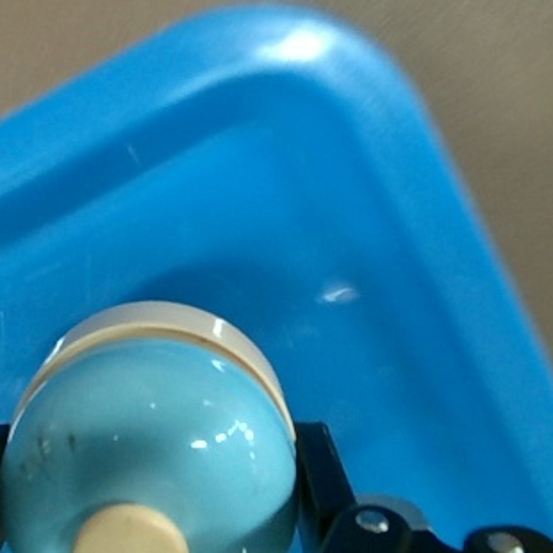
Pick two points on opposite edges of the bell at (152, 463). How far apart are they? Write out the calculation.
Actual size ≈ 5.5 cm
Endpoints: (2, 463), (295, 463)
Size in pixels = 295 - 2 = 293 px
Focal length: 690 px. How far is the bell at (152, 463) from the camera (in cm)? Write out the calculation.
Depth = focal length * actual size / size in pixels = 690 * 5.5 / 293 = 13.0 cm
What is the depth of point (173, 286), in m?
0.172
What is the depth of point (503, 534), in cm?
10.4
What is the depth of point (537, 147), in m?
0.169
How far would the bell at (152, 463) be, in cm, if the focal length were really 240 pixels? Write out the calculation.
Depth = focal length * actual size / size in pixels = 240 * 5.5 / 293 = 4.5 cm
